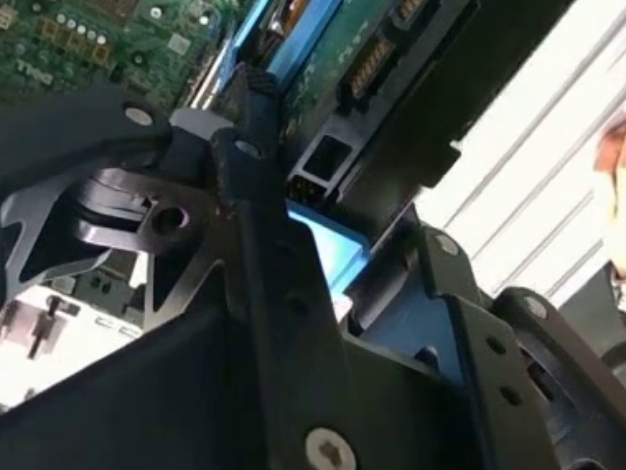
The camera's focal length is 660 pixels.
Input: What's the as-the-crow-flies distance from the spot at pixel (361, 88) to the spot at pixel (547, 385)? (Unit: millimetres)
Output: 59
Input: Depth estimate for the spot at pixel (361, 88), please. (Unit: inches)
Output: 5
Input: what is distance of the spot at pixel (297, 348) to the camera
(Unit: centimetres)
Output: 8
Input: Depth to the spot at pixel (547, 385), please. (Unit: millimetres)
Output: 113
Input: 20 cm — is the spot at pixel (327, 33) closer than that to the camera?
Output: yep
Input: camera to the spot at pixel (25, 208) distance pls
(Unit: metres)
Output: 0.09
